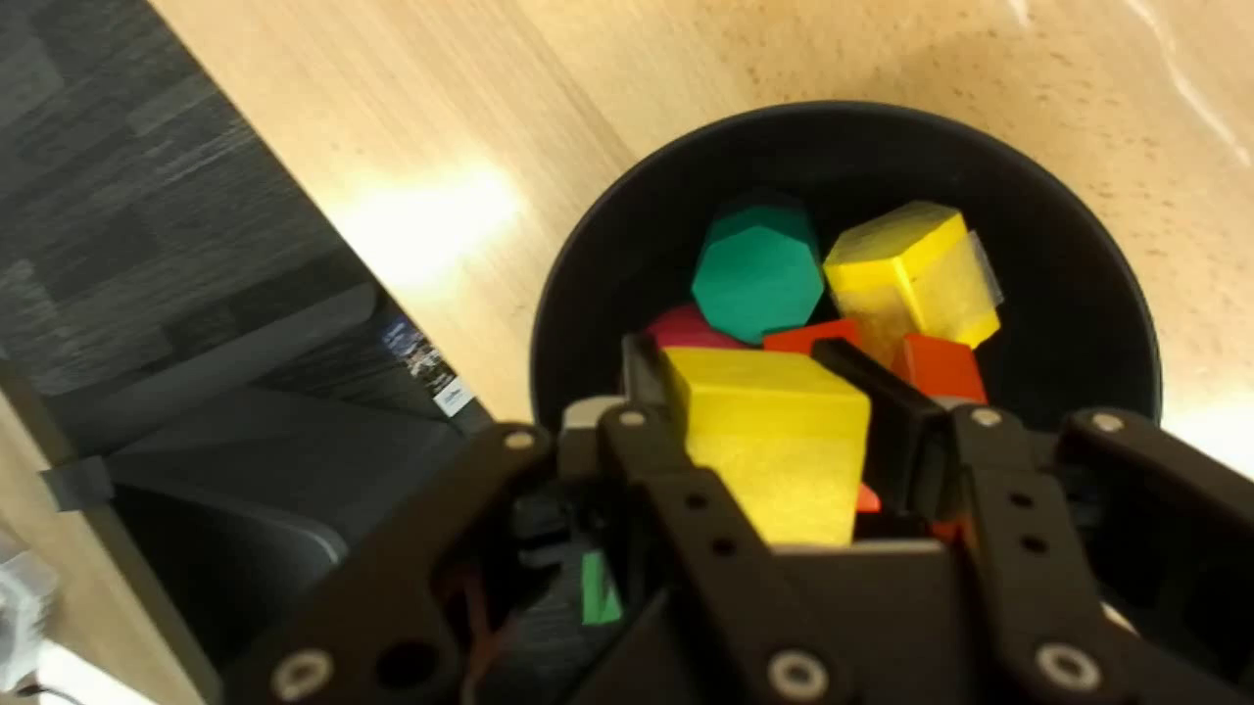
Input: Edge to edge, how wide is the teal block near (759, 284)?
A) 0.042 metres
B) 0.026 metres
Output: A
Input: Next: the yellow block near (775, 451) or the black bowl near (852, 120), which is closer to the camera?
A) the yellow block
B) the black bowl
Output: A
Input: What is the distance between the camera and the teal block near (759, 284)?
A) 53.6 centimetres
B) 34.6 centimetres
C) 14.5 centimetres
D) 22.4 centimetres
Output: D
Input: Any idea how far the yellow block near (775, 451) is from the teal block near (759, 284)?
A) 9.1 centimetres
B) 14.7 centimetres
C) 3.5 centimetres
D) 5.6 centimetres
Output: A
